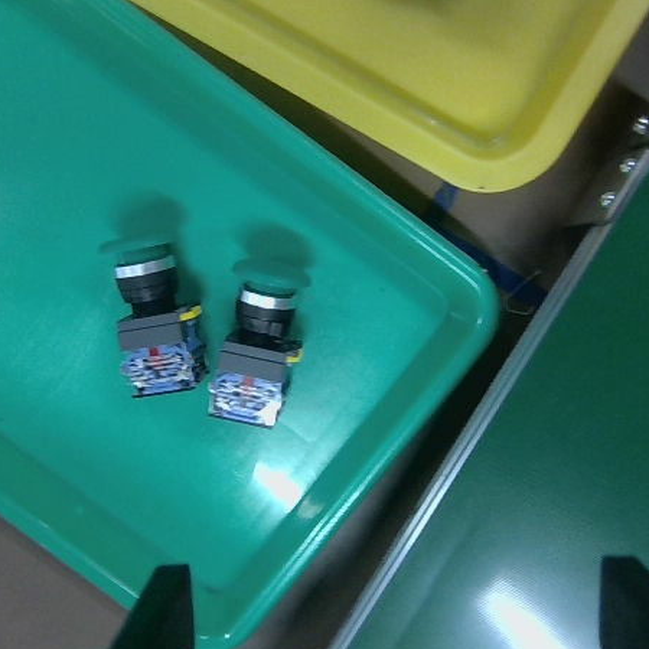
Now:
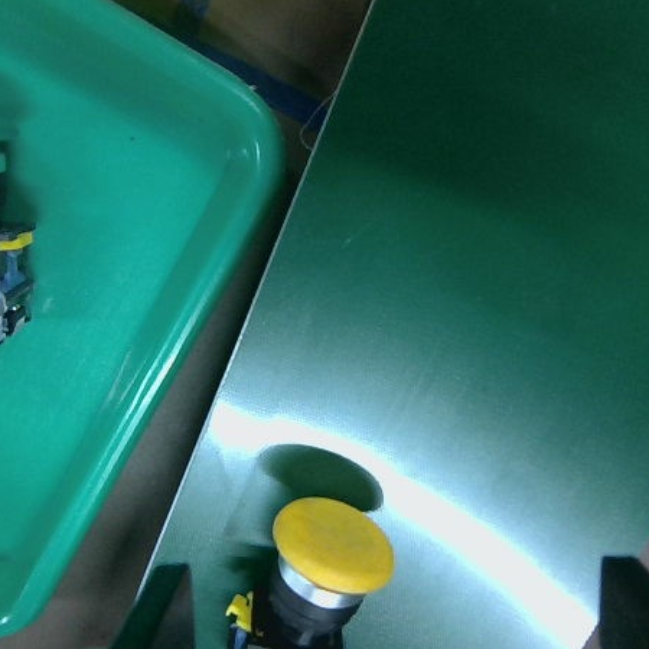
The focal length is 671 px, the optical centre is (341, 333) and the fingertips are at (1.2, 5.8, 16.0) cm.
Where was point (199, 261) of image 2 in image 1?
[421, 385]
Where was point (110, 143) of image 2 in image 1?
[365, 291]
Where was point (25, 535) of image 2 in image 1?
[237, 576]
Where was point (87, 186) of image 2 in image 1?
[341, 319]
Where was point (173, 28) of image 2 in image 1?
[425, 216]
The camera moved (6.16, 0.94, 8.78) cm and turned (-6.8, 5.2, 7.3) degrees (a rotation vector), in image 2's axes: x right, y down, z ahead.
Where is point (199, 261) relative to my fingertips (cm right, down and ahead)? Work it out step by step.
Match in image 1: (421, 385)
Lens distortion: small
With the camera's turn undone = (421, 385) rotated by (6.8, -5.2, -7.3) degrees = (361, 299)
Disparity in x = 361 - 199 = 162 px
Pixels from centre = 361 - 341 = 20 px
Depth = (focal length * move right - pixels from centre * move ahead) / disparity = (671 * 6.16 - 20 * 8.78) / 162 = (4133.36 - 175.6) / 162 = 3957.76 / 162 = 24.4 cm
Right of the camera = (x - centre x) * depth / focal length = (199 - 341) * 24.4 / 671 = -5.2 cm
Down from the camera = (y - centre y) * depth / focal length = (261 - 333) * 24.4 / 671 = -2.6 cm
From the fingertips = (right, down, depth) - fingertips = (-5.2, -2.6, 24.4) - (1.2, 5.8, 16.0) = (-6.4, -8.4, 8.4) cm
Between the fingers? no
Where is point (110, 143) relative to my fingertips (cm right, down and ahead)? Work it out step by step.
Match in image 1: (365, 291)
Lens distortion: small
With the camera's turn undone = (365, 291) rotated by (6.8, -5.2, -7.3) degrees = (293, 211)
Disparity in x = 293 - 110 = 183 px
Pixels from centre = 293 - 341 = -48 px
Depth = (focal length * move right - pixels from centre * move ahead) / disparity = (671 * 6.16 - (-48) * 8.78) / 183 = (4133.36 - (-421.44)) / 183 = 4554.8 / 183 = 24.9 cm
Right of the camera = (x - centre x) * depth / focal length = (110 - 341) * 24.9 / 671 = -8.6 cm
Down from the camera = (y - centre y) * depth / focal length = (143 - 333) * 24.9 / 671 = -7.1 cm
From the fingertips = (right, down, depth) - fingertips = (-8.6, -7.1, 24.9) - (1.2, 5.8, 16.0) = (-9.8, -12.9, 8.9) cm
Between the fingers? no
